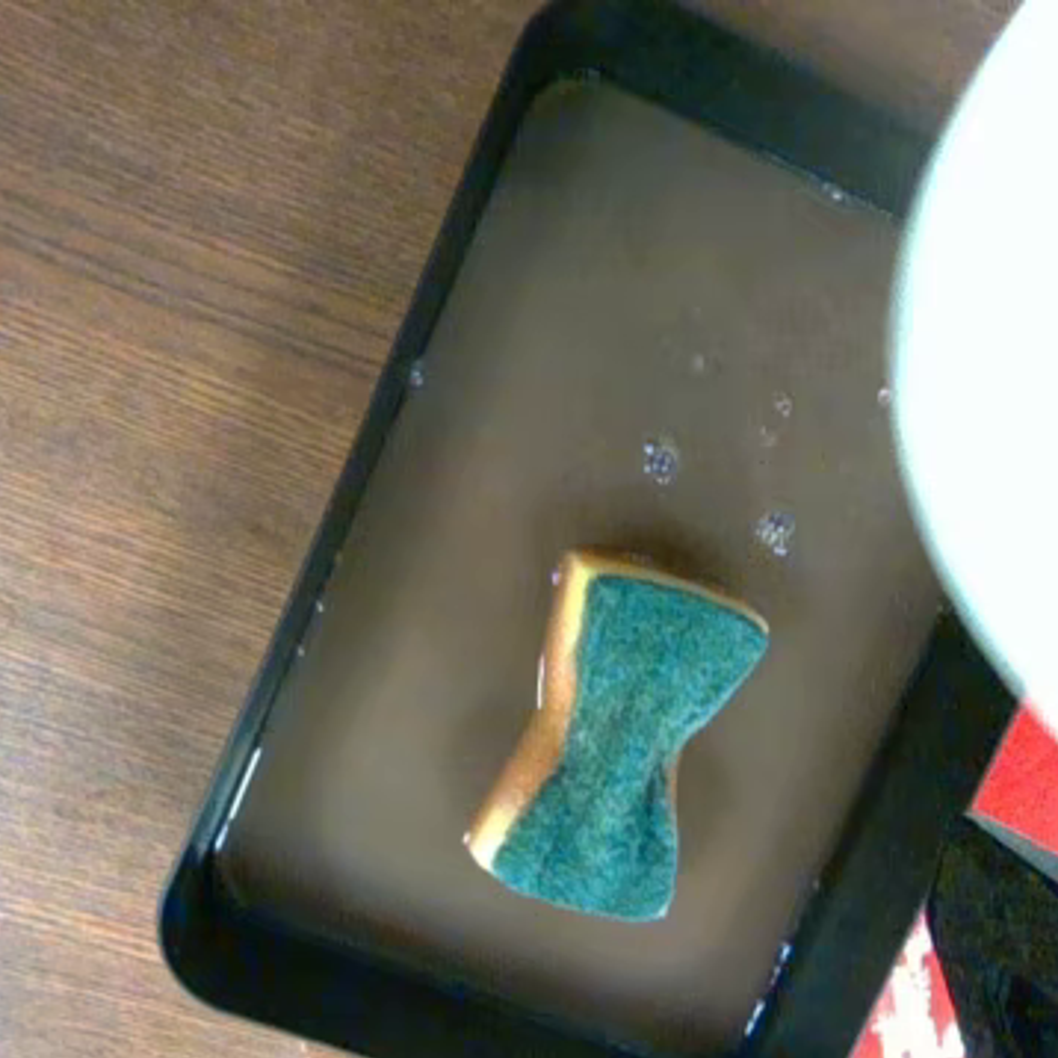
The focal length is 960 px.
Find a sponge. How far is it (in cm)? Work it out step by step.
Position in the image: (651, 645)
Edge pixels: (552, 901), (673, 577)
Apparent size = sqrt((673 - 552)^2 + (901 - 577)^2) = 346 px
Physical size ≈ 9.2 cm
Depth = focal length * physical size / apparent size = 960 * 9.2 / 346 = 25.5 cm
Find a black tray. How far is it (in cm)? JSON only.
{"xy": [276, 973], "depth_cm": 26.3}
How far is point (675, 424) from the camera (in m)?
0.272
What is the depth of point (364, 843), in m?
0.277
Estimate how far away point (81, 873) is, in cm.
27.4
